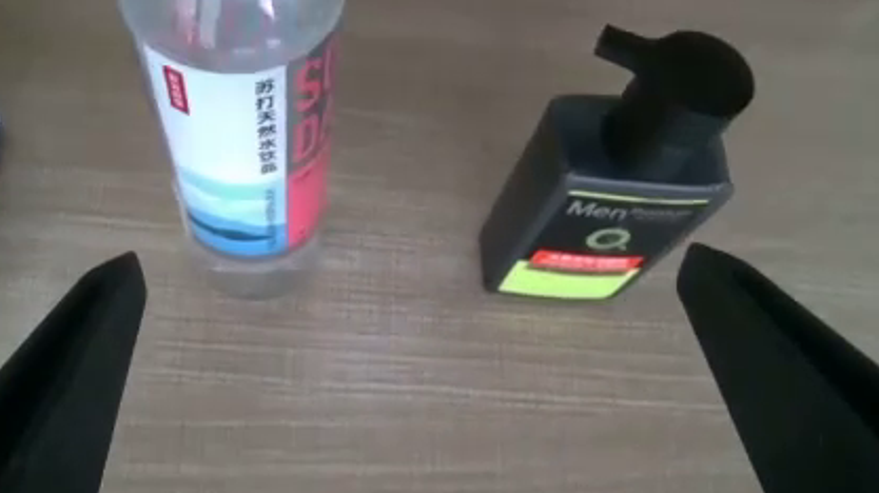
<question>Find the depth of the pump bottle at (x=610, y=173). Say it as you would aloud.</question>
<answer>Twenty-three centimetres</answer>
<question>Find the true width of the pump bottle at (x=610, y=173). Say it as you would aloud.</question>
<answer>Seven centimetres</answer>
